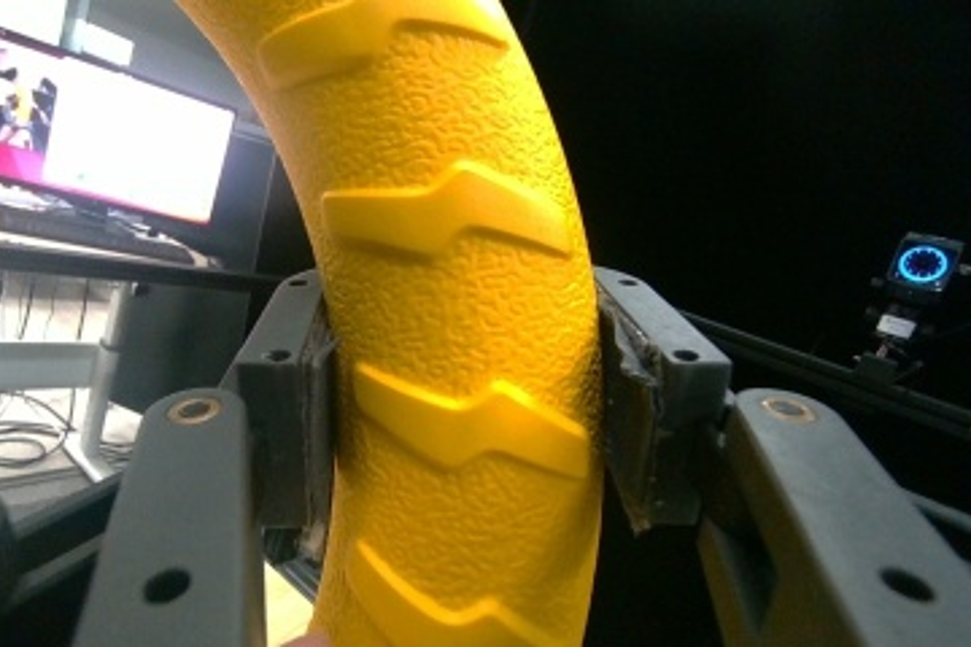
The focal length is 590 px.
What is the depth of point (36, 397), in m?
2.111
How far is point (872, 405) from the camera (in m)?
0.891
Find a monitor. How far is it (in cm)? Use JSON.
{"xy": [84, 133], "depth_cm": 155.8}
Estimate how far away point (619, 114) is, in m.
1.169
